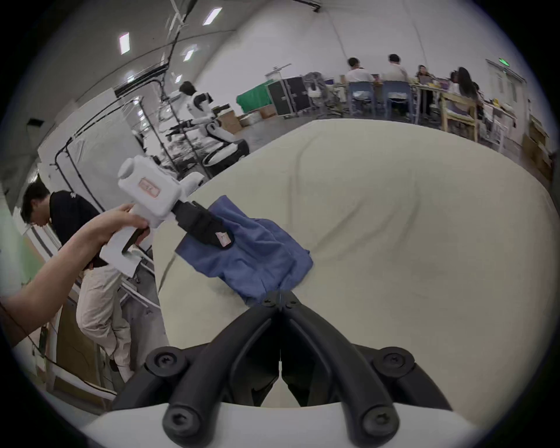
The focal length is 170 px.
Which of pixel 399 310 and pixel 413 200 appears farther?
pixel 413 200

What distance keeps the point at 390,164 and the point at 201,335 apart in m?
0.712

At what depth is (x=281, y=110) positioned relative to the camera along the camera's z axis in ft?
14.833

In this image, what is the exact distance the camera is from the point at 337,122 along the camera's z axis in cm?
100.2

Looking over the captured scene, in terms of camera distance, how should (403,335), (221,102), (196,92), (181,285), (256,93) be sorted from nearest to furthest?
(403,335)
(181,285)
(196,92)
(256,93)
(221,102)

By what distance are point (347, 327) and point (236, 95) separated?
10474 mm

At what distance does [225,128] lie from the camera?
18.879ft

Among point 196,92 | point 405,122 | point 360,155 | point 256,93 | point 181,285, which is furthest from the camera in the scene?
point 256,93

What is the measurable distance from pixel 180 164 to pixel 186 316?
450.9 centimetres

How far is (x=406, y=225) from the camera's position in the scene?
0.293 m

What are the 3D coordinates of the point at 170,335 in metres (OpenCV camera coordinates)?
(-0.256, 0.260, 0.277)

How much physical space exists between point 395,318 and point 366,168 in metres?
0.457

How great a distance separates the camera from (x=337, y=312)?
0.234 m

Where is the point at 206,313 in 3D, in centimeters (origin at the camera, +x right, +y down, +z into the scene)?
(-15.8, 19.2, 30.1)

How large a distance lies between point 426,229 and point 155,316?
71.34 inches

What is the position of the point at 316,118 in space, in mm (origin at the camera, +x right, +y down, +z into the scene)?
(931, -2673, 3593)

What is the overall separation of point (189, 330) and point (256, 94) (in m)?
9.425

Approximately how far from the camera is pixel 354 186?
0.440m

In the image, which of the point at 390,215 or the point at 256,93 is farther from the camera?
the point at 256,93

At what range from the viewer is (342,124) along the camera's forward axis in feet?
3.119

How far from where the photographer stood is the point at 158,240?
60.6cm

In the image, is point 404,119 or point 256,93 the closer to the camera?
point 404,119

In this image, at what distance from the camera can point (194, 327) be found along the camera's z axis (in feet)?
0.921
